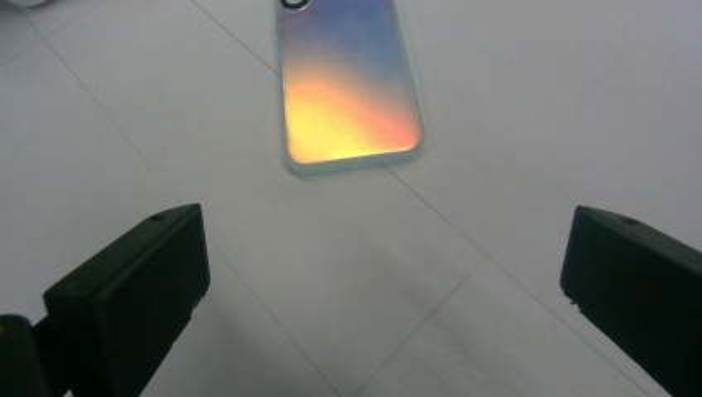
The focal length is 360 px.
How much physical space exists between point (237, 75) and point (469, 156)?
14.7cm

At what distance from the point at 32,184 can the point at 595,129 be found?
1.033 feet

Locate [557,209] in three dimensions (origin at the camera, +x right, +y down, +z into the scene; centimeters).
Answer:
(10.3, 0.6, 17.8)

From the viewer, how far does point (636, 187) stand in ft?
0.587

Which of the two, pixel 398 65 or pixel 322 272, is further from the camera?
pixel 398 65

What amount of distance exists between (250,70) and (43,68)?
0.462 ft

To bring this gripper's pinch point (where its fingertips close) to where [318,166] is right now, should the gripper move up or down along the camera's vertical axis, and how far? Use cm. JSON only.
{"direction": "up", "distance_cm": 2.4}

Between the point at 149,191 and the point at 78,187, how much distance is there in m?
0.043

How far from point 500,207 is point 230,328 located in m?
0.144

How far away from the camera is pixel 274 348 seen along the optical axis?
0.164 meters

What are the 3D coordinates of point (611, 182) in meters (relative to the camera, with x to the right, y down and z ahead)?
(0.132, -0.008, 0.181)

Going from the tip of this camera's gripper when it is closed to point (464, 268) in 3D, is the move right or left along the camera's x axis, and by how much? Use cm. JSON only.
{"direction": "right", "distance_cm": 4.5}

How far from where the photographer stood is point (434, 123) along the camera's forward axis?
20.1cm

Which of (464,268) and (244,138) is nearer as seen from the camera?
(464,268)

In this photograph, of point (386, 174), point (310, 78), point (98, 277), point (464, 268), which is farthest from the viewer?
point (310, 78)

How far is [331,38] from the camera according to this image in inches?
8.79

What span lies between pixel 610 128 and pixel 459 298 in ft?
0.411

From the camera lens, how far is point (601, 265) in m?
0.080

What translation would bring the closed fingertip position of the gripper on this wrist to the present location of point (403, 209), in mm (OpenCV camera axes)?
(18, -1, 71)

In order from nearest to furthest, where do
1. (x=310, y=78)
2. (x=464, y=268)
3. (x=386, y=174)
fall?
(x=464, y=268) → (x=386, y=174) → (x=310, y=78)

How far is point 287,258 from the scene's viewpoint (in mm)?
179

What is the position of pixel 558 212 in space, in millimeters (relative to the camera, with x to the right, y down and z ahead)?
(103, 7, 177)

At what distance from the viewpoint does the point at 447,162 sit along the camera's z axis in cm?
19.1

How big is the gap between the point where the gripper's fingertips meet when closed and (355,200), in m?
0.075

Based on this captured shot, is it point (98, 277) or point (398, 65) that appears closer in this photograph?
point (98, 277)

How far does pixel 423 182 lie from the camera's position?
0.617ft

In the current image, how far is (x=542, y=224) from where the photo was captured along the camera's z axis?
0.176 meters
